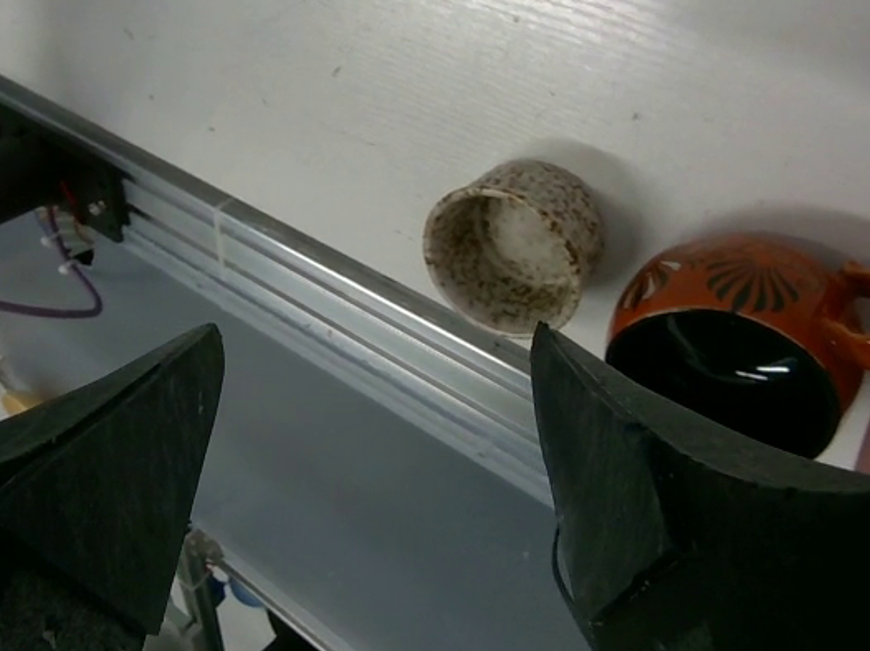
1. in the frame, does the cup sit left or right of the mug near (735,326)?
Left
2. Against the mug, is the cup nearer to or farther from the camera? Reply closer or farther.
Farther
